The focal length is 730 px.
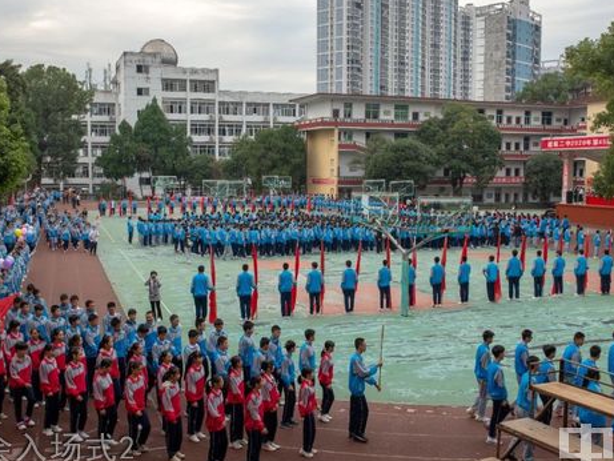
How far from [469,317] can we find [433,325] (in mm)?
1243

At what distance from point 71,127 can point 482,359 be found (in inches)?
2101

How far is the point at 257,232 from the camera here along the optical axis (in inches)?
1018

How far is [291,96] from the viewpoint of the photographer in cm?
7105

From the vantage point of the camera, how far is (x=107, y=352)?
955cm

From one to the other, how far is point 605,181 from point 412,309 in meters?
15.8

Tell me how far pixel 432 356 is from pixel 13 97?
29375 mm

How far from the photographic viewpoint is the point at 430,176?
47907 millimetres

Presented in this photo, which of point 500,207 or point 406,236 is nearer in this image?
point 406,236

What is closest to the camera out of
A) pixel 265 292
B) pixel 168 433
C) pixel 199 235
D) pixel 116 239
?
pixel 168 433

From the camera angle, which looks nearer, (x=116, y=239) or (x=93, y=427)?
(x=93, y=427)

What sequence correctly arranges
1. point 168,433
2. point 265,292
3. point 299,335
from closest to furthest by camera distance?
point 168,433 → point 299,335 → point 265,292

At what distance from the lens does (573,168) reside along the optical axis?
46180 mm

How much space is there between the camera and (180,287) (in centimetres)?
2011

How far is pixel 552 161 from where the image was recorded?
50.8 meters

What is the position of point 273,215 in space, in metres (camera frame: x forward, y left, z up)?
(32.84, 1.49, 0.69)

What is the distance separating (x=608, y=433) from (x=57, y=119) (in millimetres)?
54986

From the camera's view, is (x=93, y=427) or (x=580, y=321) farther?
(x=580, y=321)

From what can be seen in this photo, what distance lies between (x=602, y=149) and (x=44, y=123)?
40.5m

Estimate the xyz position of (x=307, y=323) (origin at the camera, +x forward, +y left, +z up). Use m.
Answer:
(15.65, 0.00, -1.99)

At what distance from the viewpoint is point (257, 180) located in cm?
5473

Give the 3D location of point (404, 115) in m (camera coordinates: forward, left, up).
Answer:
(53.83, -7.23, 8.56)

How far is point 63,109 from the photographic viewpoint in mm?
56608
